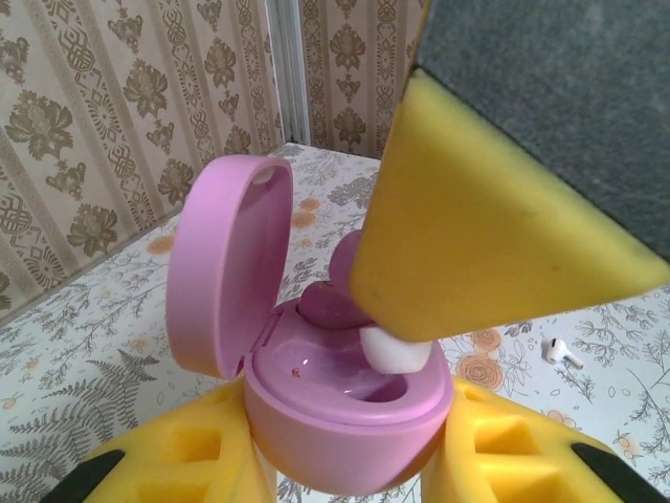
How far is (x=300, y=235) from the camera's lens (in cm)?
52.9

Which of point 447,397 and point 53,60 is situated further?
point 53,60

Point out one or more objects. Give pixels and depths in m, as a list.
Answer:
- open charging case (345, 423): 0.060 m

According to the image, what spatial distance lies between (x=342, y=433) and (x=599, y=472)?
1.38 inches

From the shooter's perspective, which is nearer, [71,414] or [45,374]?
[71,414]

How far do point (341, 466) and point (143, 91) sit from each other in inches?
23.19

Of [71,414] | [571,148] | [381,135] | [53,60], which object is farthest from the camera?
[381,135]

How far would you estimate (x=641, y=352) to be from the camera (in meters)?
0.361

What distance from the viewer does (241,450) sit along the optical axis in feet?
0.202

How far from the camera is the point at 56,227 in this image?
0.482 m

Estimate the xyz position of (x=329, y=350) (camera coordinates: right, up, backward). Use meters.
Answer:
(-0.002, -0.020, -0.082)

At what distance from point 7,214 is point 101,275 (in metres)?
0.111

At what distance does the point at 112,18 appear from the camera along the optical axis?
473mm

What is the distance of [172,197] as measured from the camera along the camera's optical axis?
62.0cm

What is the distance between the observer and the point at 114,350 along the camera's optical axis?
39.0 centimetres

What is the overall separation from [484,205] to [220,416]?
2.18 inches

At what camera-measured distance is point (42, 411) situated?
342mm

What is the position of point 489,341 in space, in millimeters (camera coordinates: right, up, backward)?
(141, -83, -380)
